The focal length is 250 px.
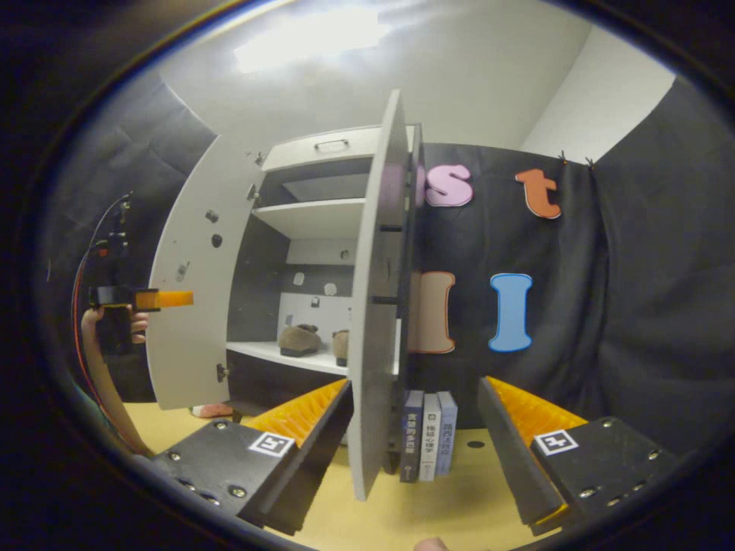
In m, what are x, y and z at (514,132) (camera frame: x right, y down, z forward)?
(1.243, -1.533, 1.581)

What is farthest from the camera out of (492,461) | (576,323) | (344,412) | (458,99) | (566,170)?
(458,99)

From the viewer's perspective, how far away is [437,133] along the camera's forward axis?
6.083ft

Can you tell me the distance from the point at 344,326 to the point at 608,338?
39.22 inches

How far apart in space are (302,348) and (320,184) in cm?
60.6

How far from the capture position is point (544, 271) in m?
0.722

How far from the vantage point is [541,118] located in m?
1.246

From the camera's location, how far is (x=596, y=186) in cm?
69.1

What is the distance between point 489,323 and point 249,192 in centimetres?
92.7

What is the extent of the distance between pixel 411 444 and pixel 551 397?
2.080 ft

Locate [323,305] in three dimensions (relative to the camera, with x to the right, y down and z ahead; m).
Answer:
(-0.156, 0.117, 0.841)

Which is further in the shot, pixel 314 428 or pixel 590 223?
pixel 590 223

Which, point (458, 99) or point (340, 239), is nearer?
point (340, 239)

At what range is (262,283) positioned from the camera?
0.788m

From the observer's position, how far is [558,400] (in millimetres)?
598

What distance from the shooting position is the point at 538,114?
1.254m

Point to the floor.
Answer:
[475, 490]

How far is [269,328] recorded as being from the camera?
0.819m
